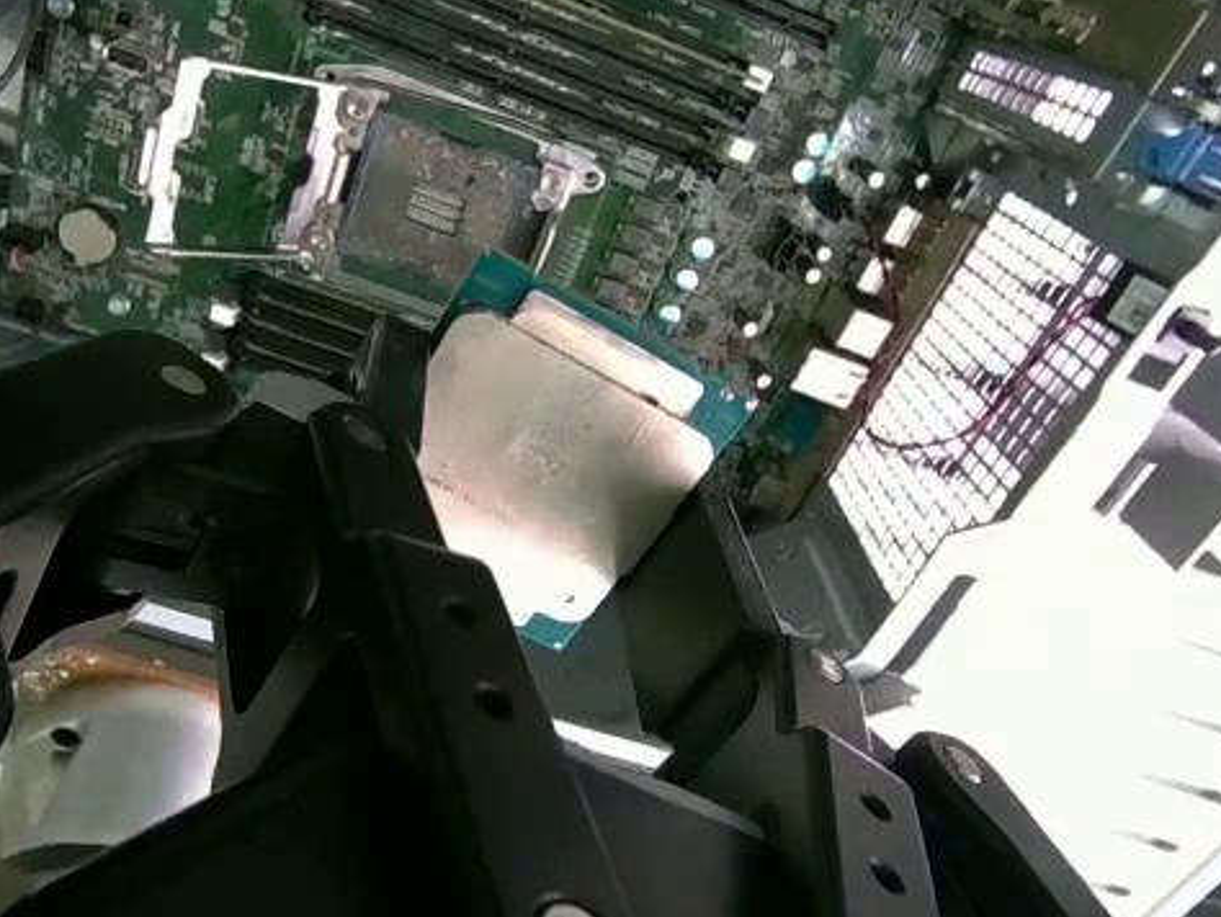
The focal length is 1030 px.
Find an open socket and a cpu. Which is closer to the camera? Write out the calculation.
Open socket: at (421, 179), depth: about 35.1 cm
Cpu: at (562, 459), depth: about 14.9 cm
Depths: 14.9 < 35.1
Closer: cpu
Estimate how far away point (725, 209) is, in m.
0.355
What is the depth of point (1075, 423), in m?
0.234
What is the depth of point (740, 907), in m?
0.084
